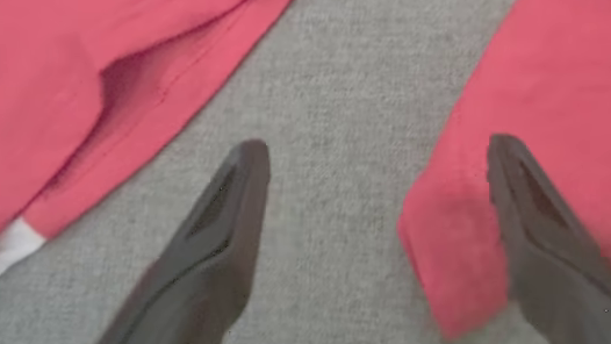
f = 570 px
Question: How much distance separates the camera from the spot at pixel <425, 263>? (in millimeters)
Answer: About 142 mm.

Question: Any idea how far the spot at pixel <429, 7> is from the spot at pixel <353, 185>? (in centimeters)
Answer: About 6 cm.

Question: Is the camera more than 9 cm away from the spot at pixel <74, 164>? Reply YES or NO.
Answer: YES.

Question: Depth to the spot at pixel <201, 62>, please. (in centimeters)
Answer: About 19 cm.

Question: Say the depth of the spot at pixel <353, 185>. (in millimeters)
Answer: About 167 mm.

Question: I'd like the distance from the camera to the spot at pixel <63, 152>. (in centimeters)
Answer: About 18 cm.

